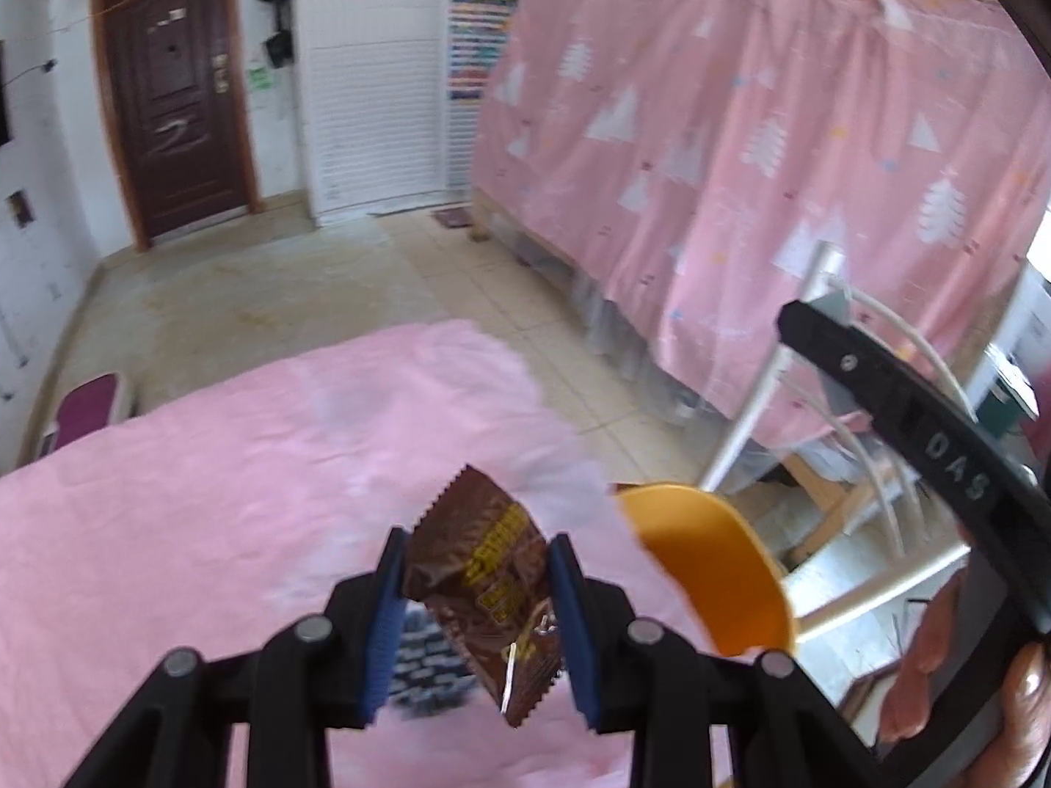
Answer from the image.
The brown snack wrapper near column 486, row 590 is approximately thirty-three millimetres in width.
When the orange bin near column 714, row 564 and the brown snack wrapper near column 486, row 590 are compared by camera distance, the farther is the orange bin.
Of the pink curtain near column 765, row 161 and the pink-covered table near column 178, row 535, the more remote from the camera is the pink curtain.
